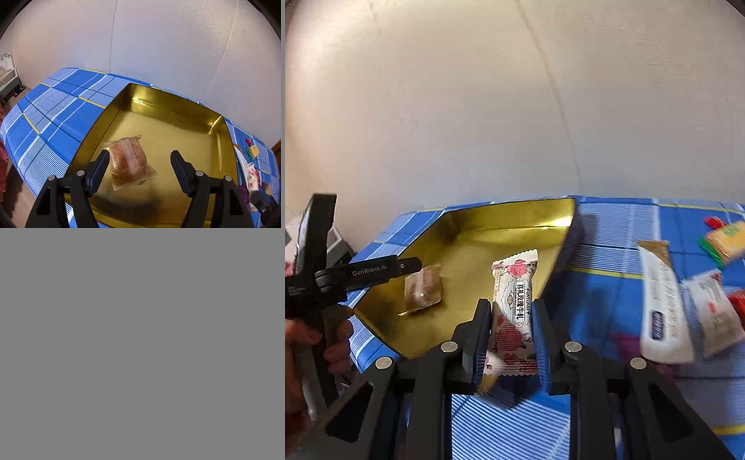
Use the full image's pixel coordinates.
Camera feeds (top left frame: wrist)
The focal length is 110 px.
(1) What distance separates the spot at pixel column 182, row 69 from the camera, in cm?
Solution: Around 32.3cm
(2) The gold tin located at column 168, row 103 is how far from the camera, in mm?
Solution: Around 279mm
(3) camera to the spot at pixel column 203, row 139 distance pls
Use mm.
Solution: Around 241mm
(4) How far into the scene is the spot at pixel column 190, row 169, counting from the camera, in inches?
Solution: Around 3.0in
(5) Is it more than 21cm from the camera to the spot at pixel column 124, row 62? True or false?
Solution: True
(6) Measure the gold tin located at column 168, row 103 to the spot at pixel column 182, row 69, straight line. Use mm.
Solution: Around 158mm
